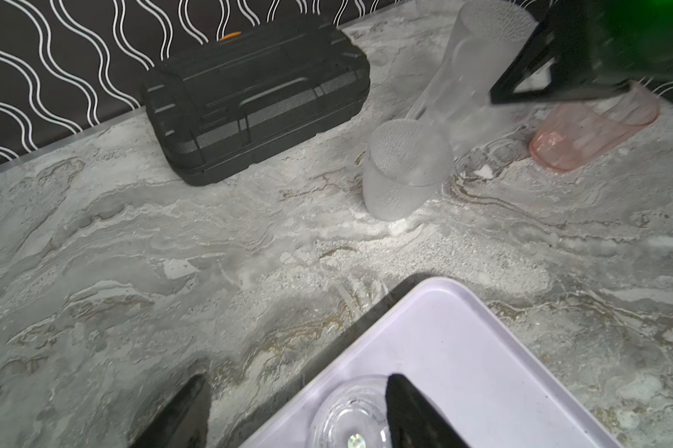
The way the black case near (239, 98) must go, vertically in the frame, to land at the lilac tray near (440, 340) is down.
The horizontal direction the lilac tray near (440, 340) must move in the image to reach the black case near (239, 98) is left.
